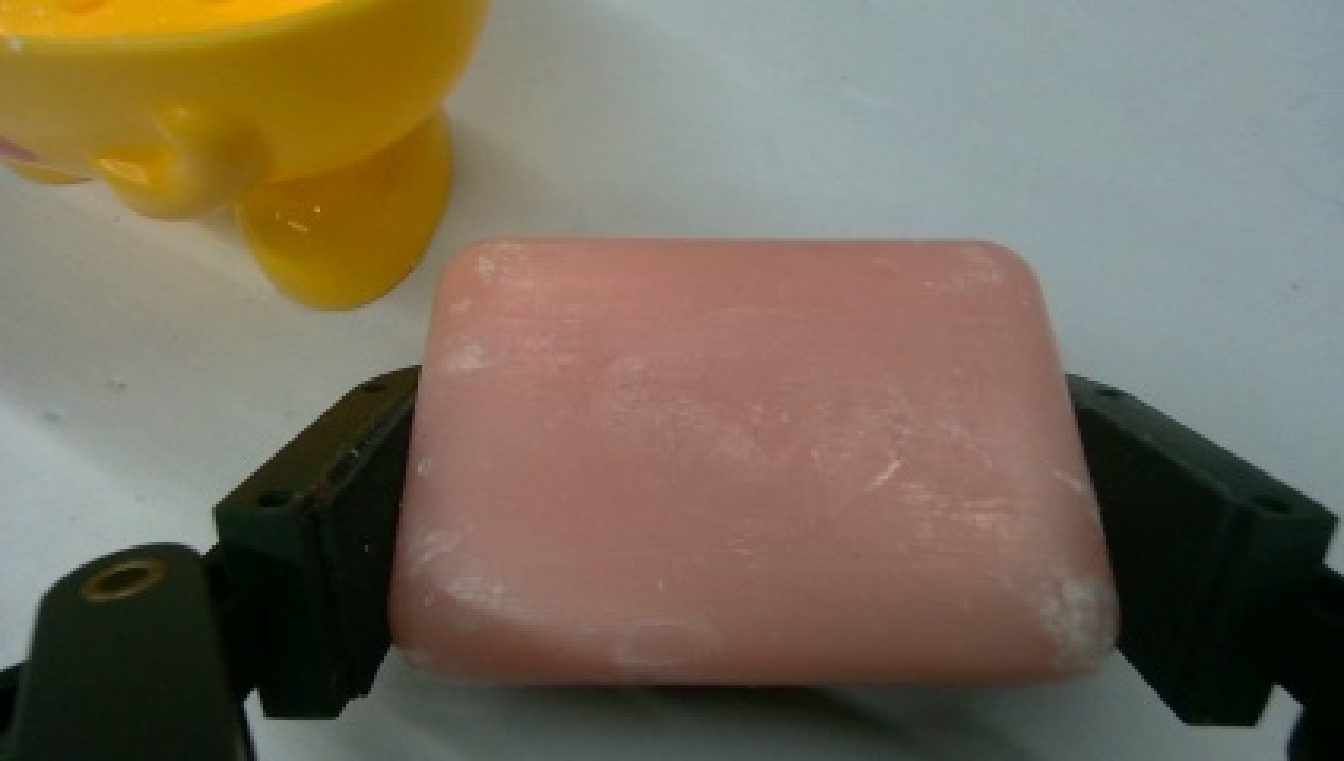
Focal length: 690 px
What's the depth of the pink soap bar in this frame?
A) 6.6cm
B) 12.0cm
A
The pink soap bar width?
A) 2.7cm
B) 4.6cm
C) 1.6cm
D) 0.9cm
B
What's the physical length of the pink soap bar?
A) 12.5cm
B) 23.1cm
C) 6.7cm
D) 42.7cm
C
